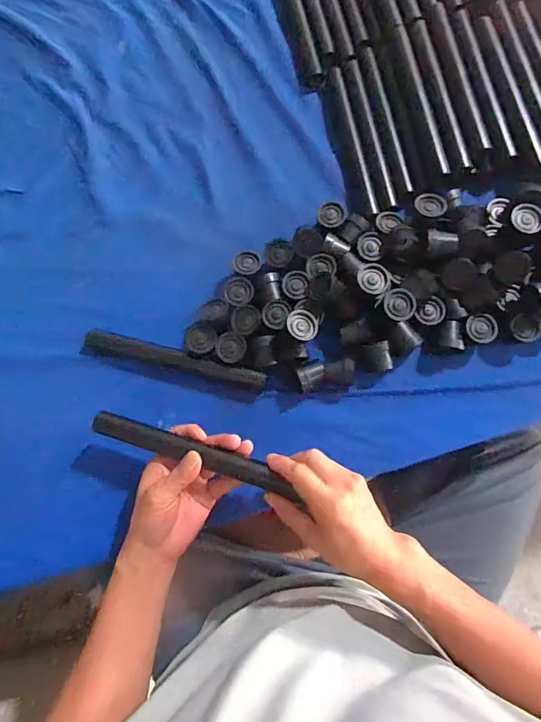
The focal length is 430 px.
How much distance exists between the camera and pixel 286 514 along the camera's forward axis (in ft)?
1.35

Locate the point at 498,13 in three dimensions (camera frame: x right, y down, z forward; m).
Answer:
(0.287, -0.437, 0.536)

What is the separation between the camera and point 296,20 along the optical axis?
578mm

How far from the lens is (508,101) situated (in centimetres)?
52.1

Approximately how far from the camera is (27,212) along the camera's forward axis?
0.55 m

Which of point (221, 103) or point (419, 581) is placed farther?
point (221, 103)

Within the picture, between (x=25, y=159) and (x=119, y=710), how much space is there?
632 millimetres

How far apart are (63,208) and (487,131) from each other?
1.767 feet

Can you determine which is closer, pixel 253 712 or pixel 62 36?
pixel 253 712

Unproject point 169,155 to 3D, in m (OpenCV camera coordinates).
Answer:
(-0.131, -0.268, 0.556)

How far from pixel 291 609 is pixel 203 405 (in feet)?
0.76

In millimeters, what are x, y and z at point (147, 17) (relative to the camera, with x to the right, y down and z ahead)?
(-173, -483, 598)

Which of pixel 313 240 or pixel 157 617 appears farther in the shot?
pixel 313 240

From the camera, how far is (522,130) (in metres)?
0.51

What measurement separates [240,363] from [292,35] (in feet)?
1.50

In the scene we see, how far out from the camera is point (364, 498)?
400mm

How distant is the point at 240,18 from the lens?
23.44 inches

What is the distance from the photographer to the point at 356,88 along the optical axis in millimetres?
557

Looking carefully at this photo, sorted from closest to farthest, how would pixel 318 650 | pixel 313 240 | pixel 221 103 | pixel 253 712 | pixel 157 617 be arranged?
pixel 253 712, pixel 318 650, pixel 157 617, pixel 313 240, pixel 221 103

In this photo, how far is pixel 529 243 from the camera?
0.51 metres

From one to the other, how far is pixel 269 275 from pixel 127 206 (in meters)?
0.21

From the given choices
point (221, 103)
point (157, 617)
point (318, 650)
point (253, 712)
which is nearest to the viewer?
point (253, 712)

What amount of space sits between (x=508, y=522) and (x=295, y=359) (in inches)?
14.02
